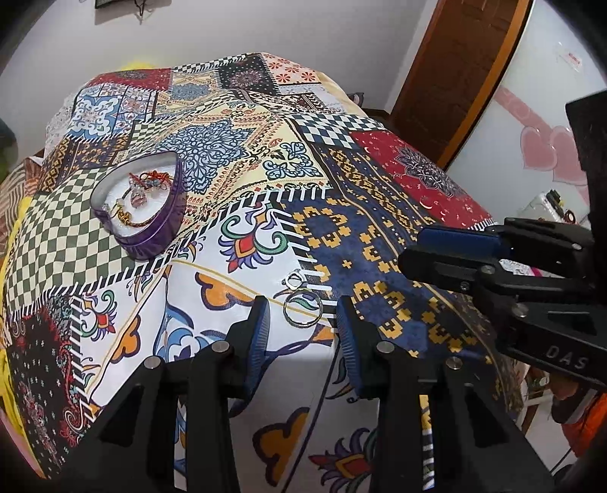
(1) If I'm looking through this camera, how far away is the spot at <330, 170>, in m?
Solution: Estimated at 0.217 meters.
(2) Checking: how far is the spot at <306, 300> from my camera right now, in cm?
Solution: It's roughly 13.1 centimeters from the lens.
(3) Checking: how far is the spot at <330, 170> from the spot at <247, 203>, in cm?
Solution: approx 9.5 centimeters
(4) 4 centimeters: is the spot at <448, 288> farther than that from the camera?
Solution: yes
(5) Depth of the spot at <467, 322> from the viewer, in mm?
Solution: 111 millimeters from the camera.
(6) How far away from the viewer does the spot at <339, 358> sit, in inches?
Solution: Approximately 4.3 inches.
